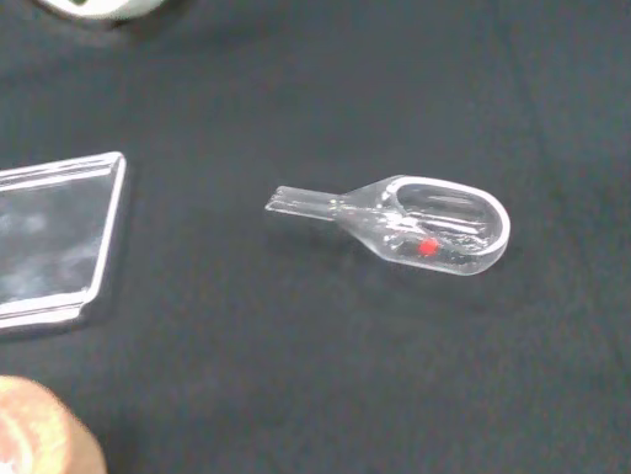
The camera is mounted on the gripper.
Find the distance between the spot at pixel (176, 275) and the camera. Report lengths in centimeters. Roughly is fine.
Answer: 34
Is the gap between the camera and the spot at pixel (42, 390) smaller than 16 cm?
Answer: no
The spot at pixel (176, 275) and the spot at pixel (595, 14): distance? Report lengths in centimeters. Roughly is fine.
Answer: 26
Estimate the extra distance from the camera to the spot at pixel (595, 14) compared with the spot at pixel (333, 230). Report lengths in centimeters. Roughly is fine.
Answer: 6
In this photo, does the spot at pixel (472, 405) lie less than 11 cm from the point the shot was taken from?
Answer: no
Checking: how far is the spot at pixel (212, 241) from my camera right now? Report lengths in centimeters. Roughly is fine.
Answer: 34
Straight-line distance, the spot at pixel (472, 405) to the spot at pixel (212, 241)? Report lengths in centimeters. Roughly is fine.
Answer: 14
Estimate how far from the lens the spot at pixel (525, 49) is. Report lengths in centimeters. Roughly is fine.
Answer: 39
